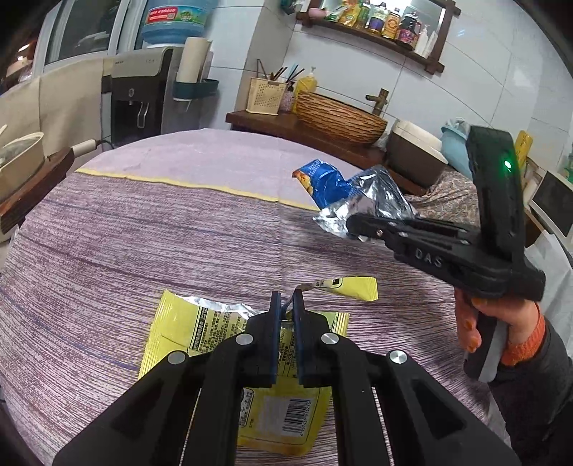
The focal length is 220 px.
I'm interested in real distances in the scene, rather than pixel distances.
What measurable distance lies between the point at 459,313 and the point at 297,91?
1.09m

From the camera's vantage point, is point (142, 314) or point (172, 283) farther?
point (172, 283)

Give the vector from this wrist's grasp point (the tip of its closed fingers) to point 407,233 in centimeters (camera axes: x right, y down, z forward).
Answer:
(8.0, -3.9, 0.1)

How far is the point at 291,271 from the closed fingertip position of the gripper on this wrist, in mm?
96

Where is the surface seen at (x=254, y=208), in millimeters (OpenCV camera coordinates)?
(-44, -42, 288)

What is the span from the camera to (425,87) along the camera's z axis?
73.5 centimetres

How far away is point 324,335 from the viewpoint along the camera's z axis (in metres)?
0.08

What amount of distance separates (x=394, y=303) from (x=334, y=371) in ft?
0.67

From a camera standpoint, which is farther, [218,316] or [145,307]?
[145,307]

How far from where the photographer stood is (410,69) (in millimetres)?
709

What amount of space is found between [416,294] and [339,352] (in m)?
0.24

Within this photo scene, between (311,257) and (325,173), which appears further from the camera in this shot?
(311,257)

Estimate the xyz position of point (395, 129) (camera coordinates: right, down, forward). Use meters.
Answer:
(0.360, -0.368, 0.603)

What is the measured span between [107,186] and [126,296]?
7.80 inches

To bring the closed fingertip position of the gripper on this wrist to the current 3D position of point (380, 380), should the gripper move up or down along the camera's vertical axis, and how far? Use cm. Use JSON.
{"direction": "down", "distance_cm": 1.8}

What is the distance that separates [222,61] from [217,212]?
0.78 meters

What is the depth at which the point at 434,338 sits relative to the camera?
20.6 cm

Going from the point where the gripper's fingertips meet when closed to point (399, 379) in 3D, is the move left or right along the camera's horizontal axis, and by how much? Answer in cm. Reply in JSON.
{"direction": "right", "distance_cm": 3.7}

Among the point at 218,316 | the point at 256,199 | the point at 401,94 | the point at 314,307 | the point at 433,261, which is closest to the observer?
the point at 433,261

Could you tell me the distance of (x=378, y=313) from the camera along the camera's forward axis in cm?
21.7

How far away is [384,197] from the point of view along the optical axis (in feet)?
0.62

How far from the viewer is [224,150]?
39.7 centimetres

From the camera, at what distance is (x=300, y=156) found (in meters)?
0.48

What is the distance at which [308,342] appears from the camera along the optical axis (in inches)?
3.20

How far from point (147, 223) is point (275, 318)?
7.95 inches

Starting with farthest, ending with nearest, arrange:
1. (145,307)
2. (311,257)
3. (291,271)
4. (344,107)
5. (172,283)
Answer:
1. (344,107)
2. (311,257)
3. (291,271)
4. (172,283)
5. (145,307)

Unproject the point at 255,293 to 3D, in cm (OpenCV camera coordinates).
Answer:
(-2.9, 4.8, 19.5)
